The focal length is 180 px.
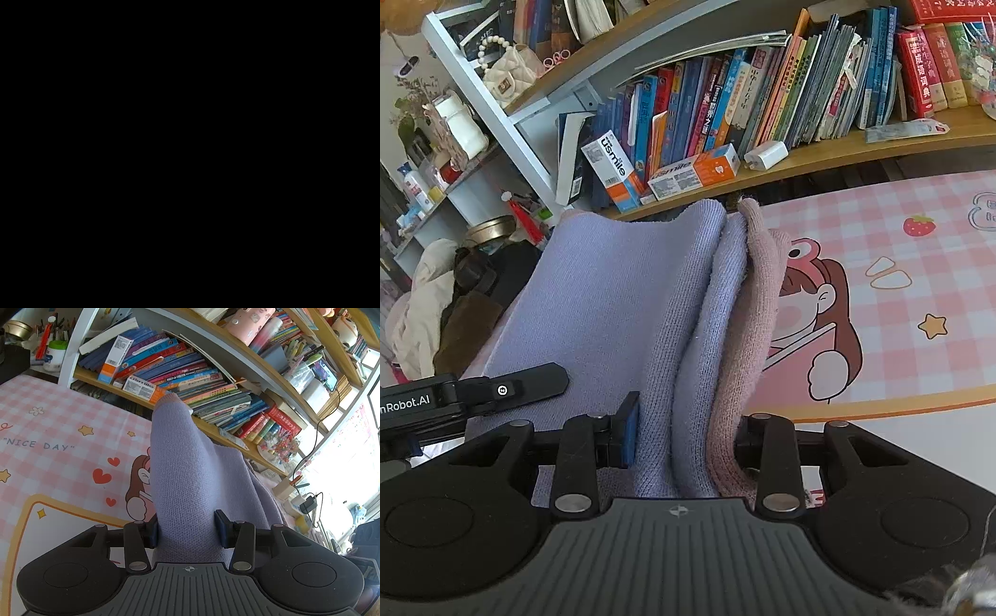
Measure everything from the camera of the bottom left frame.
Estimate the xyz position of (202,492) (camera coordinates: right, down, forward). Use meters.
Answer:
(0.008, 0.015, 0.121)

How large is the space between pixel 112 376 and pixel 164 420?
1.286 feet

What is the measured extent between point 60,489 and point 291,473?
2.621ft

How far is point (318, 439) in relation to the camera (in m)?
0.618

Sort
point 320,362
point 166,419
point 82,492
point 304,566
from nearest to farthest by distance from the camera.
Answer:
point 304,566
point 166,419
point 82,492
point 320,362

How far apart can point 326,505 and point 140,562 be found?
1.531m

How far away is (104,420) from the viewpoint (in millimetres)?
366

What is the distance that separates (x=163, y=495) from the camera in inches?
4.60

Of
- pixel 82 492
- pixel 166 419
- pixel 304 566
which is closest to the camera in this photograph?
pixel 304 566

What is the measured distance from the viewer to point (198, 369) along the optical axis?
0.464 meters

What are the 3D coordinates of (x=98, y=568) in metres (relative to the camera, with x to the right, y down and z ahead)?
(-0.035, 0.037, 0.054)

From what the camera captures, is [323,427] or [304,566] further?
[323,427]

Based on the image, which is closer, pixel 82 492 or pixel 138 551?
pixel 138 551

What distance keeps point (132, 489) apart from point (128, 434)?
0.156m

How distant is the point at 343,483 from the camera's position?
4.310 ft

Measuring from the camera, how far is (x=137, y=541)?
7.6cm

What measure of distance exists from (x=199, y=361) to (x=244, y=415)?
25.4cm

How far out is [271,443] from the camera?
0.624 m

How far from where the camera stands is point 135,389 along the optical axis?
0.442 metres

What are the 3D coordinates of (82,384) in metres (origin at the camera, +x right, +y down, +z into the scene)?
(-0.346, -0.280, 0.440)

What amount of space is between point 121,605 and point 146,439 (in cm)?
39.6

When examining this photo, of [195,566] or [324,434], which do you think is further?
[324,434]

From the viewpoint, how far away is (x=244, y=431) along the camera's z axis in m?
0.630
